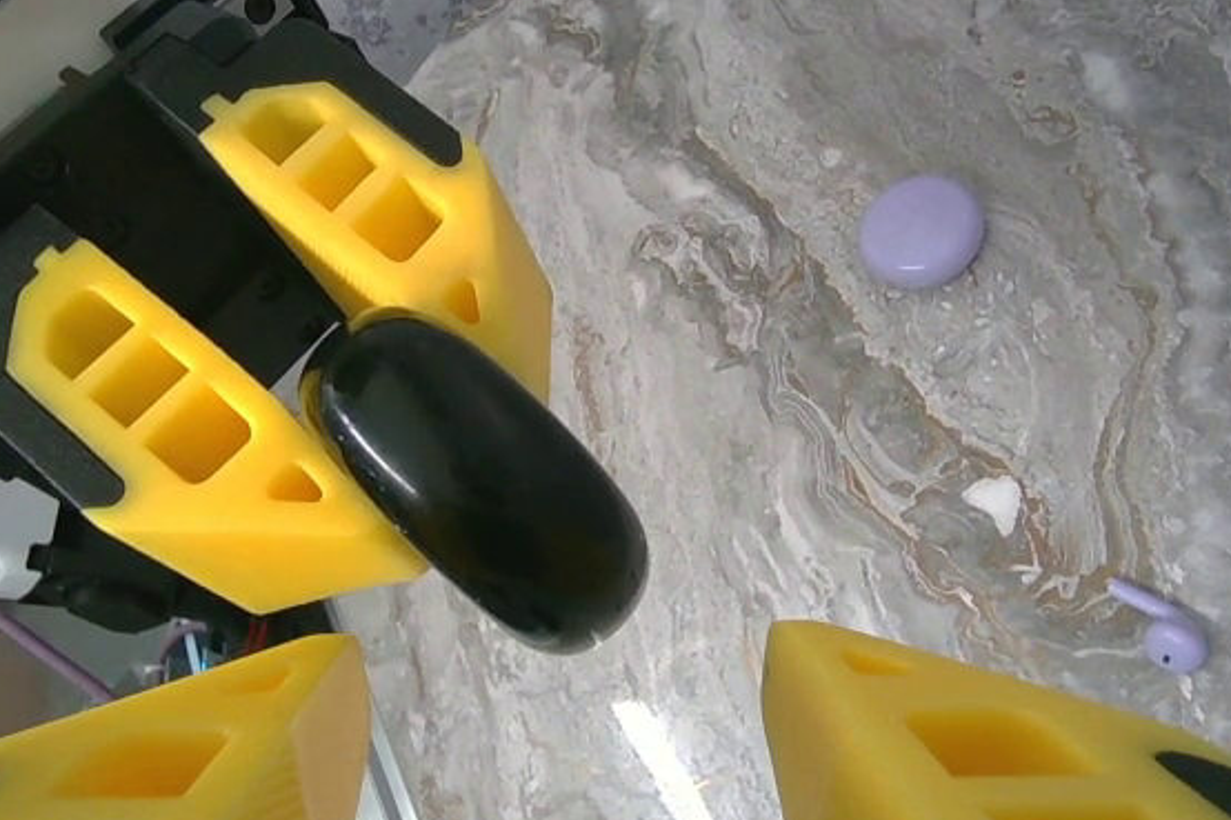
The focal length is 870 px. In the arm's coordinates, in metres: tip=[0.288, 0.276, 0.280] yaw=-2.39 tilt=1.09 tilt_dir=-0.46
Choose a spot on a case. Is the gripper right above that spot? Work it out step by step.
Case: at (487, 483)
Where the gripper would land: (574, 670)
Gap right in the image ≈ -0.001 m
Gap up in the image ≈ 0.018 m
Image right, in the arm's axes = (cos(yaw), sin(yaw)) = (cos(-2.39), sin(-2.39)) = (-0.731, -0.683)
Image up, in the arm's axes = (-sin(yaw), cos(yaw)) = (0.683, -0.731)
Move = gap right × image right + gap up × image up = -0.001 × (-0.731, -0.683) + 0.018 × (0.683, -0.731) = (0.013, -0.012) m
New position = tip + move = (0.288, 0.276) + (0.013, -0.012) = (0.301, 0.264) m
Length of the move = √(0.013² + (-0.012)²) = 0.018 m
Lined up (within 0.02 m)? 0.018 < 0.02, so yes
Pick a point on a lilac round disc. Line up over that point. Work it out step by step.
Lilac round disc: at (923, 230)
Where the gripper would land: (574, 670)
Gap right in the image ≈ 0.019 m
Gap up in the image ≈ 0.201 m
Image right, in the arm's axes = (cos(yaw), sin(yaw)) = (cos(-2.39), sin(-2.39)) = (-0.731, -0.683)
Image up, in the arm's axes = (-sin(yaw), cos(yaw)) = (0.683, -0.731)
Move = gap right × image right + gap up × image up = 0.019 × (-0.731, -0.683) + 0.201 × (0.683, -0.731) = (0.123, -0.160) m
New position = tip + move = (0.288, 0.276) + (0.123, -0.160) = (0.411, 0.116) m
Length of the move = √(0.123² + (-0.160)²) = 0.202 m
Lined up already (within 0.02 m)? 0.202 ≥ 0.02, so no
